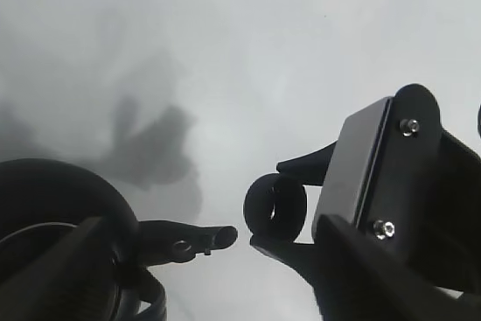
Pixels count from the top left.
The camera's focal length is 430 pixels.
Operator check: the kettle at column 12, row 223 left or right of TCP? left
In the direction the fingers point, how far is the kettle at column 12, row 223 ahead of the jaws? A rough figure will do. 0.09 meters
